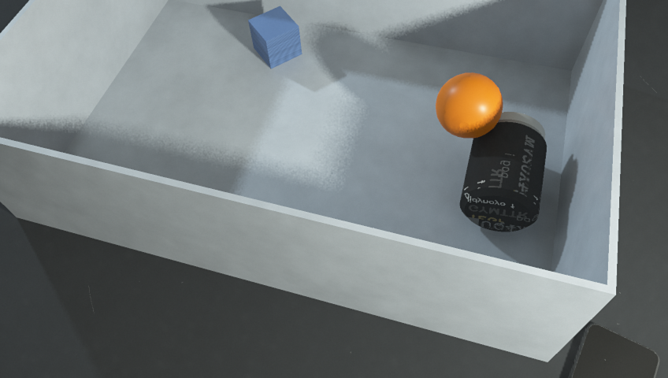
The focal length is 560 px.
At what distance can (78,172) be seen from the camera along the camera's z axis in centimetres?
49.6

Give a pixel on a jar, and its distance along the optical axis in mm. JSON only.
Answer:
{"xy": [506, 175], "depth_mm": 560}

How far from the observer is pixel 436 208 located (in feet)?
2.081

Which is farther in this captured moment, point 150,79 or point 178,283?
point 150,79

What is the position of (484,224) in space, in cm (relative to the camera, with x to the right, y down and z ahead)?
(16.2, 3.9, 60.5)

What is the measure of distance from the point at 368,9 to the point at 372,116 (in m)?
0.155

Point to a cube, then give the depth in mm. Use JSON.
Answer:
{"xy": [275, 37], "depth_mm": 724}

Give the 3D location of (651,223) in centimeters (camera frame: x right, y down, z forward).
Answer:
(35.0, 3.8, 61.7)

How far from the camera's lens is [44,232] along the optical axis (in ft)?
2.096

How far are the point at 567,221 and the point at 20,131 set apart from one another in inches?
23.30

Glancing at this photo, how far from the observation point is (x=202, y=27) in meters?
0.811

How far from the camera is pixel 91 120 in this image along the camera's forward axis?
723 mm

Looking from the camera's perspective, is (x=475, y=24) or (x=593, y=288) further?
(x=475, y=24)

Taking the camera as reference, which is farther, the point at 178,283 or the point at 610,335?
the point at 178,283

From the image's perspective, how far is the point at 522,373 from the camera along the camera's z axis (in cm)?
53.6

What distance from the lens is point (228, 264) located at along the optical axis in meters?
0.575

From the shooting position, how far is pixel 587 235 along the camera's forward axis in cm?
48.3

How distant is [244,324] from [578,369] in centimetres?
32.6

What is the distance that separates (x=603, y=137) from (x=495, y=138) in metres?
0.111
